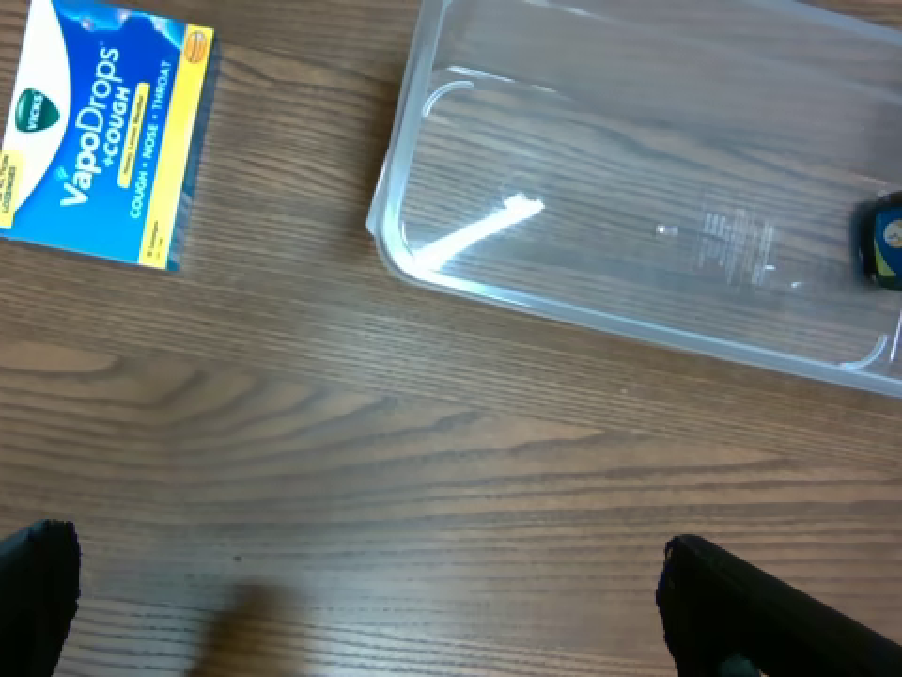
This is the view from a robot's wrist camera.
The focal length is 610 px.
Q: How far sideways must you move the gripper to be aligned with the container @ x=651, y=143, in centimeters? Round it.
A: 15 centimeters right
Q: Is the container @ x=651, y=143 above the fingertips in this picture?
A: yes
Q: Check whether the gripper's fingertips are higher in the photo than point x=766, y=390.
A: no
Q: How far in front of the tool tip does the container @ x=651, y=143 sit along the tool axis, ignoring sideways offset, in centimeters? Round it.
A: 27 centimeters
